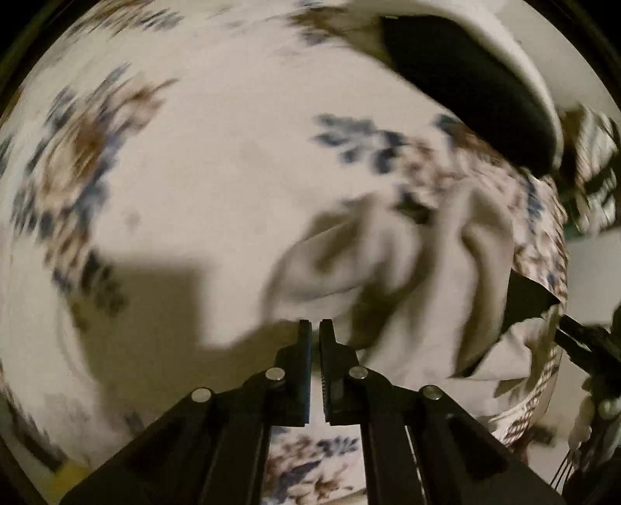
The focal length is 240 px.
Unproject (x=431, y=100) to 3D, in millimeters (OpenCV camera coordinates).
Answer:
(149, -205, 216)

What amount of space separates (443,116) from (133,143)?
0.318 metres

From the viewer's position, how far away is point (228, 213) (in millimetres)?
143

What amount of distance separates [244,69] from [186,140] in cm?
9.4

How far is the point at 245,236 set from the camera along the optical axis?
14.5cm

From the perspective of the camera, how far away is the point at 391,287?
0.135 metres

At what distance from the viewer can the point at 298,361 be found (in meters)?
0.088

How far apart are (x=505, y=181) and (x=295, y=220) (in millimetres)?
307

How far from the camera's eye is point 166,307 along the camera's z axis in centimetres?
12.5

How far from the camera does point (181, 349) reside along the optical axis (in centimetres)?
12.6

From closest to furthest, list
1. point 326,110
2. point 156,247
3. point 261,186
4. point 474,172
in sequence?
point 156,247
point 261,186
point 326,110
point 474,172

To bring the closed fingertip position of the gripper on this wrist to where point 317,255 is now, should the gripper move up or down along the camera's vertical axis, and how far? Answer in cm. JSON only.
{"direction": "up", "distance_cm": 4.1}

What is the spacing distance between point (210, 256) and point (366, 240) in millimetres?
93

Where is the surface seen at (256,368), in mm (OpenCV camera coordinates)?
(-35, 65, 139)

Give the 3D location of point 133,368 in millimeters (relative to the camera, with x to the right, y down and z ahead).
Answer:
(-116, 68, 112)

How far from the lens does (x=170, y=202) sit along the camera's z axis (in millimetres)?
130

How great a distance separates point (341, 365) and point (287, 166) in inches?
5.24

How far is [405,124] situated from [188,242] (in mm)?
220

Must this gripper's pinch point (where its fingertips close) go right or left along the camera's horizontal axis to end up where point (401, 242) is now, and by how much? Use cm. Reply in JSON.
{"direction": "right", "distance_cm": 5.2}

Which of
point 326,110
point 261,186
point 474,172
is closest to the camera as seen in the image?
point 261,186

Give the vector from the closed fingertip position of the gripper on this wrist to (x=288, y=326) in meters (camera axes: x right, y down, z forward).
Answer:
(-0.014, 0.004, 0.015)

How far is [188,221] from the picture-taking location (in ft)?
0.437

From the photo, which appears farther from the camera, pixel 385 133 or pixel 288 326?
pixel 385 133

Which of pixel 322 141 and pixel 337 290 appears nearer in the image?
pixel 337 290

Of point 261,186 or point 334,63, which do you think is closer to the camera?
point 261,186

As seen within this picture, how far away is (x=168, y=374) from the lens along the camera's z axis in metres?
0.121

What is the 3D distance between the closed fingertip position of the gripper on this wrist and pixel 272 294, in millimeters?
34
